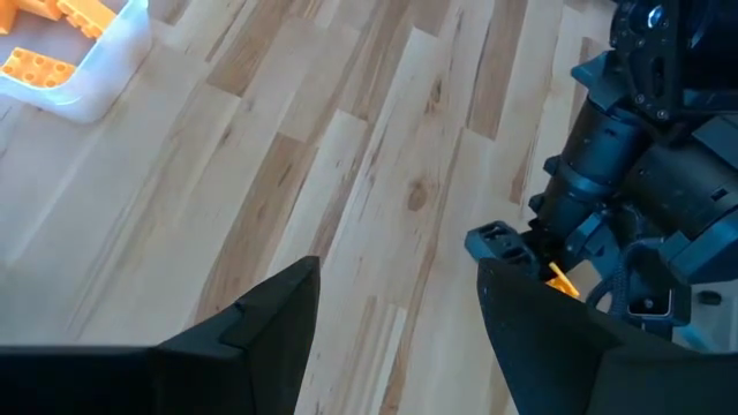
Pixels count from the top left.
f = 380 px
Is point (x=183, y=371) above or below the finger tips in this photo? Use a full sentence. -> In the photo, point (x=183, y=371) is below the finger tips.
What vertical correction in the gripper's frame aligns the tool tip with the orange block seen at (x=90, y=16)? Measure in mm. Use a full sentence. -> The gripper's vertical error to the orange block seen at (x=90, y=16), expressed in its own frame, is 104 mm up.
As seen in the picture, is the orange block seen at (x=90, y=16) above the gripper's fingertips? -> Yes.
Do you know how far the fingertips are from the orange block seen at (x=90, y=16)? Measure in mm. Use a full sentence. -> The distance separating the orange block seen at (x=90, y=16) from the fingertips is 376 mm.
